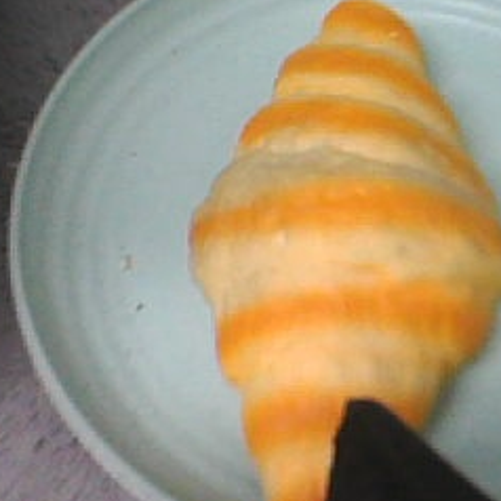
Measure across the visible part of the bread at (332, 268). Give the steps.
Actual size ≈ 8.0 cm
Edge pixels: (217, 179), (461, 369)
Size in the image = √((461 - 217)² + (369 - 179)²) = 309 px
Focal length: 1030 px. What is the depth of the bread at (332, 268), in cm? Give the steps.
Distance = focal length · actual size / size in the image = 1030 · 8.0 / 309 = 26.7 cm
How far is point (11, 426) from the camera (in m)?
0.29
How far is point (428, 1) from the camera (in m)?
0.33
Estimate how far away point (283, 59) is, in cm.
33.1
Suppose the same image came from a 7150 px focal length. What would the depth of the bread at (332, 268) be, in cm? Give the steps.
Distance = focal length · actual size / size in the image = 7150 · 8.0 / 309 = 185.1 cm
